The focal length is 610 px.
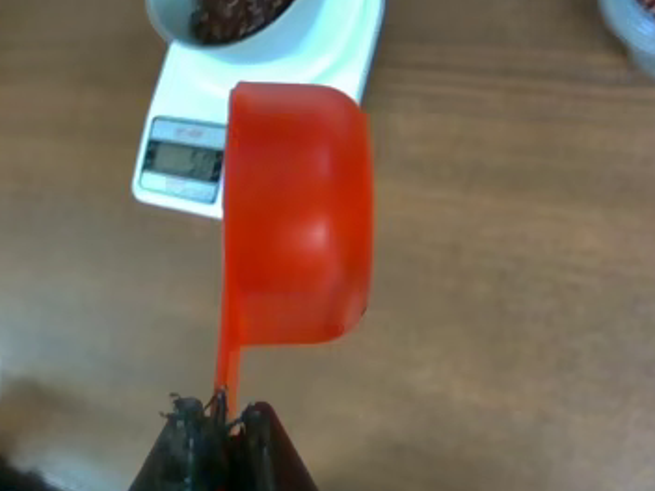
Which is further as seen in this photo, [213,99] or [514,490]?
[213,99]

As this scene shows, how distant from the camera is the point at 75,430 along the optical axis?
1.392 ft

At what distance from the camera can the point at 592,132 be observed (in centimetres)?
36.2

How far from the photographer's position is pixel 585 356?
34.2 cm

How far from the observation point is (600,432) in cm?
33.3

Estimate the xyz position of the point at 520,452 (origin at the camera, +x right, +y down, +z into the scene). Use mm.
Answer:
(99, 108, 342)

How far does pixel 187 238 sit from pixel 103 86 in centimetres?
16.4

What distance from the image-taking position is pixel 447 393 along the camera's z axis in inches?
14.07

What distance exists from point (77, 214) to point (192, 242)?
4.42 inches

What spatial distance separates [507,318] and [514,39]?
17.1 centimetres

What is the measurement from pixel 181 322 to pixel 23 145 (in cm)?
23.3

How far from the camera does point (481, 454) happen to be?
34.6 centimetres

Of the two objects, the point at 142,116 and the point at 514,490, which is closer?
the point at 514,490

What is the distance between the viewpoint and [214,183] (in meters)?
0.41

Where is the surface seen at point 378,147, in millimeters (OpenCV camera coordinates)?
(32, -64, 398)

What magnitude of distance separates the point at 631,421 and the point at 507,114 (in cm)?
17.8

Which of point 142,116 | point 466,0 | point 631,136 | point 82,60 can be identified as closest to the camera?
point 631,136

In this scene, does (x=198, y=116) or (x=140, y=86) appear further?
(x=140, y=86)

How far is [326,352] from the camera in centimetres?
38.2

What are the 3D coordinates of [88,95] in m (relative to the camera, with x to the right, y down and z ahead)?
(-0.203, -0.127, 0.484)

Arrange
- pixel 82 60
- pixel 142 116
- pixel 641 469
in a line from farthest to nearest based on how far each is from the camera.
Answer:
pixel 82 60
pixel 142 116
pixel 641 469

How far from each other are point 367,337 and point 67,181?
27.7cm

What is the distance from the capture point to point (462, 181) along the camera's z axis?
1.240 feet
